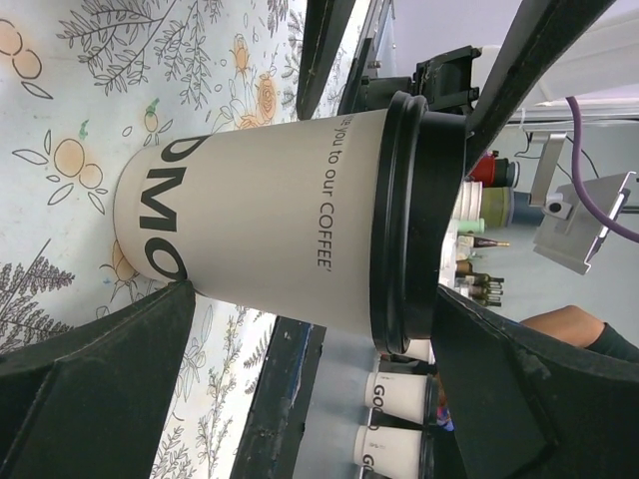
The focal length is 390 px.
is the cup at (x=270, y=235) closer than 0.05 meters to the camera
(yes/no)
no
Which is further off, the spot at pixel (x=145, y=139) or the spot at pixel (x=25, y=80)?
the spot at pixel (x=145, y=139)
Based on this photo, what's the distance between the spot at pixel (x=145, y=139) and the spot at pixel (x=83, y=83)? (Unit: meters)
about 0.032 meters
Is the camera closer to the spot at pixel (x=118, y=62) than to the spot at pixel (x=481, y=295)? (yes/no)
yes
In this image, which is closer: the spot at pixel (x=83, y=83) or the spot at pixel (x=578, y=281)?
the spot at pixel (x=83, y=83)
